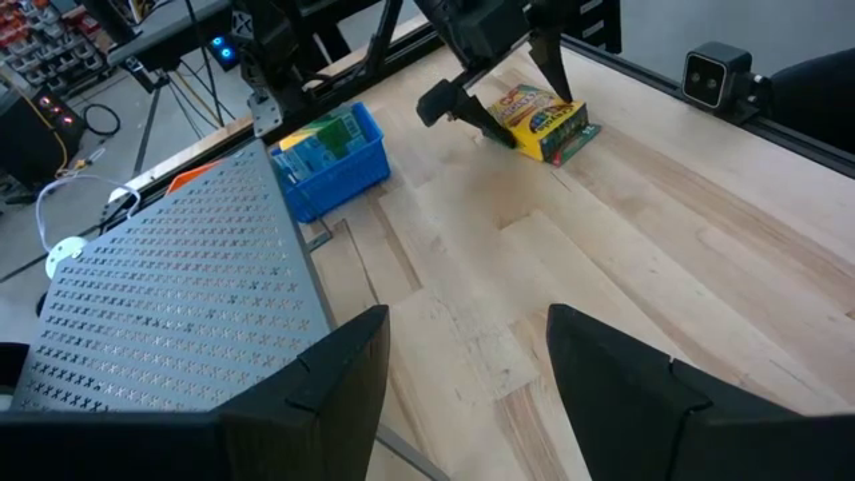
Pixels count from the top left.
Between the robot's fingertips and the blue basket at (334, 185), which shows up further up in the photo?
the blue basket at (334, 185)

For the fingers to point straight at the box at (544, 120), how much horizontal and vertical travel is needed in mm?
right 103 mm, up 24 mm

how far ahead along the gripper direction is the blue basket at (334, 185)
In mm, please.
394 mm

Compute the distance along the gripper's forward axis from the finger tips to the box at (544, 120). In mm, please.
360 mm

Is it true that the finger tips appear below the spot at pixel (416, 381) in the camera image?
no

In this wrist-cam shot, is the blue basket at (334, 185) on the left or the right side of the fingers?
left

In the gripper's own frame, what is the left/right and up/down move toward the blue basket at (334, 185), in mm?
left 123 mm, down 50 mm

